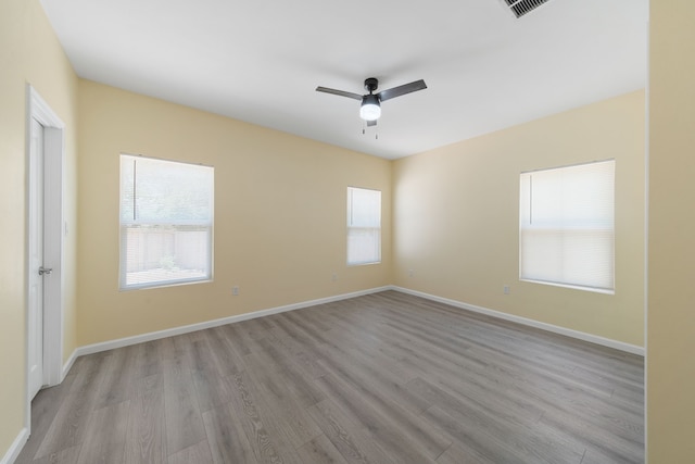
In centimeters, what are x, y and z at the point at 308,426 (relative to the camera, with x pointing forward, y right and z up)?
(165, -26, -130)

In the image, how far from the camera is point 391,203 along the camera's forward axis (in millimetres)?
5465

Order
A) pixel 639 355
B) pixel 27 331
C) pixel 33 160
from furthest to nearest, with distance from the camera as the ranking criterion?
pixel 639 355 > pixel 33 160 > pixel 27 331

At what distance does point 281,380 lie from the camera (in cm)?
215

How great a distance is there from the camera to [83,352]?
2.55 m

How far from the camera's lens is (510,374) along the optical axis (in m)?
2.26

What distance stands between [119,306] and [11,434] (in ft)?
5.01

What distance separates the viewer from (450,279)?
4387mm

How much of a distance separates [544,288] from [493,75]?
2751 mm

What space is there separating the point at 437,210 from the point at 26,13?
4.85 metres

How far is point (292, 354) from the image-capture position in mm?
2598

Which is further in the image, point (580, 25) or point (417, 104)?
point (417, 104)

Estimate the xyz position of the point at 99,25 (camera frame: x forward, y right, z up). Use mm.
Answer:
(1885, -1887, 1569)

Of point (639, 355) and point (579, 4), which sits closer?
point (579, 4)

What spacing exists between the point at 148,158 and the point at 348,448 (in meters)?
3.46

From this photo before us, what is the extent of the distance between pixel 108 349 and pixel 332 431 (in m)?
2.69

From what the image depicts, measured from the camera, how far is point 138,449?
1.47m

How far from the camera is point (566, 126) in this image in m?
3.12

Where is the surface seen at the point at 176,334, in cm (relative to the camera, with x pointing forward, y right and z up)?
(304, -209, -125)

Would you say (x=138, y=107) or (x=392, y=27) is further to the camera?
(x=138, y=107)

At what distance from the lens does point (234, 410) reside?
1801 mm

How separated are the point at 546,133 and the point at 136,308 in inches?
217

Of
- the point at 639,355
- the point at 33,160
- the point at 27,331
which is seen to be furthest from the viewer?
the point at 639,355
